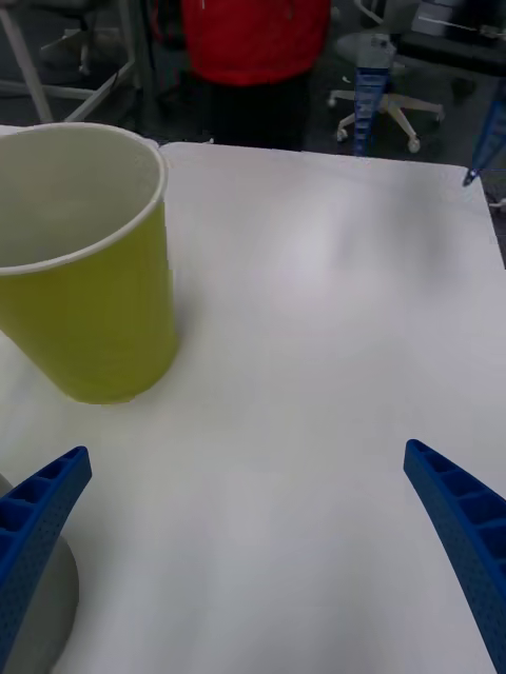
How far is the spot at pixel 88,345 from where the picture was taken? Measure in metres.
0.369m
Less than 0.8m between the lens and the spot at pixel 106,381? True or false?
true
What's the distance to the spot at pixel 151,241 from the camera position? Measure in metres.
0.337m
From the spot at pixel 67,39, how far is the spot at pixel 106,381? Measure in metres.
3.426m
What depth does the camera see the spot at pixel 67,39 at? Measure in metres.
2.858m
